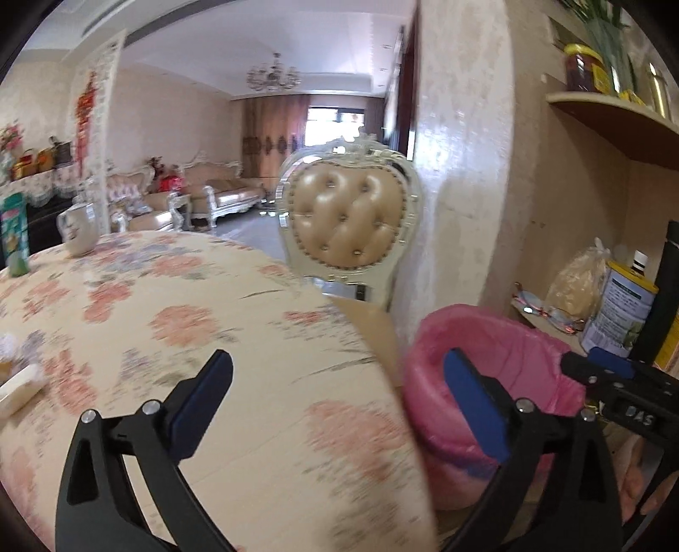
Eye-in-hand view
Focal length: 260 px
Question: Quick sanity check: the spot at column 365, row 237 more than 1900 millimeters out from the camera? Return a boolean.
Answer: false

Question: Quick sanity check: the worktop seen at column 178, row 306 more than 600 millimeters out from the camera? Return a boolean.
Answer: false

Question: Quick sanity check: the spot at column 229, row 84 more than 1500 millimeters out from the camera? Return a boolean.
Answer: true

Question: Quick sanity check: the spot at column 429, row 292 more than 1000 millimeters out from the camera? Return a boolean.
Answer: false

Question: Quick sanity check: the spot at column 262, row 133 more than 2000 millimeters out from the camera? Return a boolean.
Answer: true

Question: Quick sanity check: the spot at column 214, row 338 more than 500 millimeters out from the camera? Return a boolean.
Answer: false

